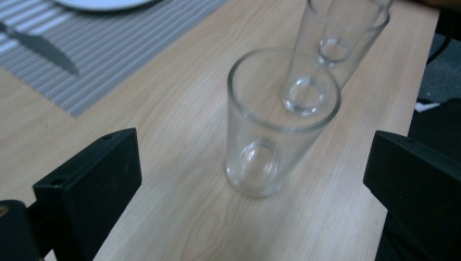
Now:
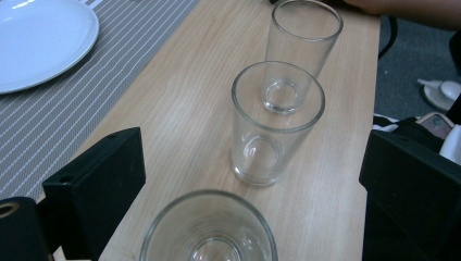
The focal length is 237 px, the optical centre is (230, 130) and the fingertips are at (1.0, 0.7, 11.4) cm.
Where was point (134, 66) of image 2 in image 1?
[201, 12]
